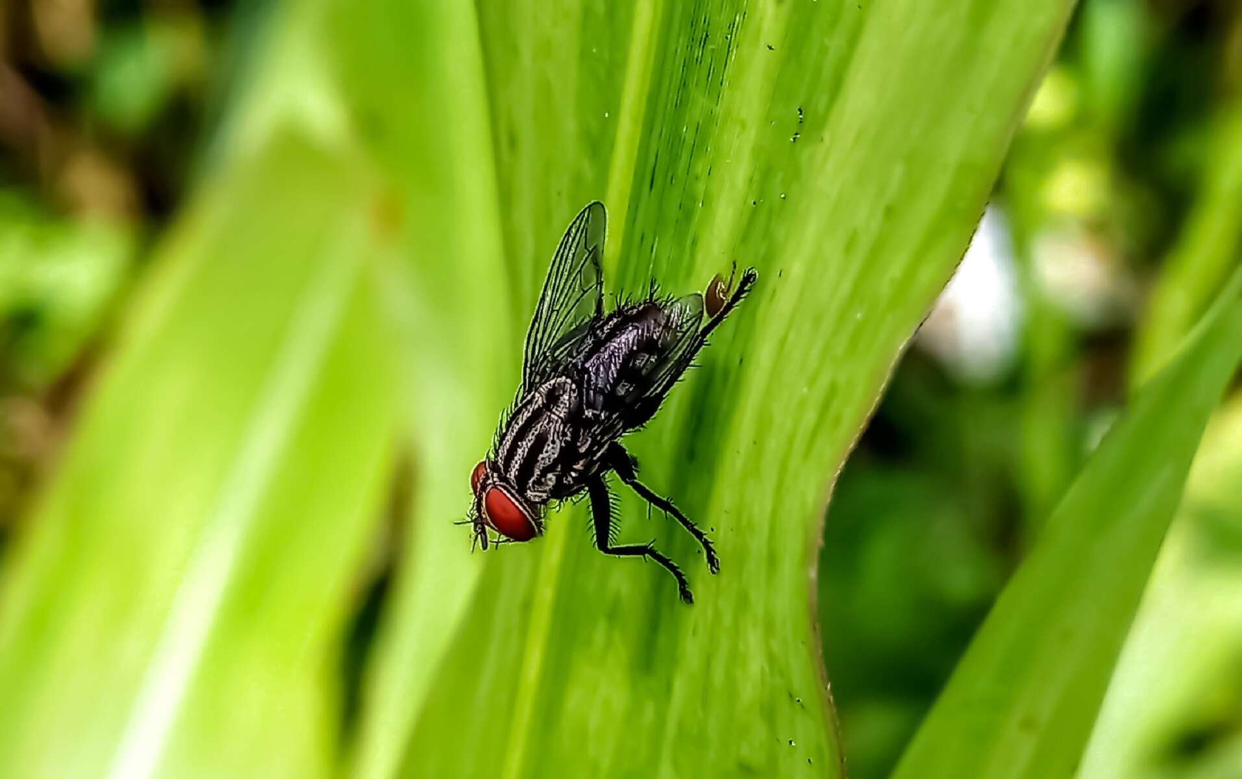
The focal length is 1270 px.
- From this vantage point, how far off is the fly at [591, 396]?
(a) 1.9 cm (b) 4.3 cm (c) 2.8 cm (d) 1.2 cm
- (b)
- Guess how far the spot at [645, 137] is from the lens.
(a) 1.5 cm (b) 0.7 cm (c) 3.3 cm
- (c)
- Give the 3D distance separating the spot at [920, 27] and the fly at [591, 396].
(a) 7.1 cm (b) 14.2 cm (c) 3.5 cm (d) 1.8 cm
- (d)
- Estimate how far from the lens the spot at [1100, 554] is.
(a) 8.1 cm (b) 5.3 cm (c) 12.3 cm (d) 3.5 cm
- (d)
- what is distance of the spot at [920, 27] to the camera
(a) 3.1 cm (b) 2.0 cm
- (a)
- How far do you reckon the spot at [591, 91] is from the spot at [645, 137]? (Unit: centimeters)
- 0.2 cm
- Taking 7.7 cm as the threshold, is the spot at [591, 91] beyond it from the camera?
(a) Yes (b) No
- (b)
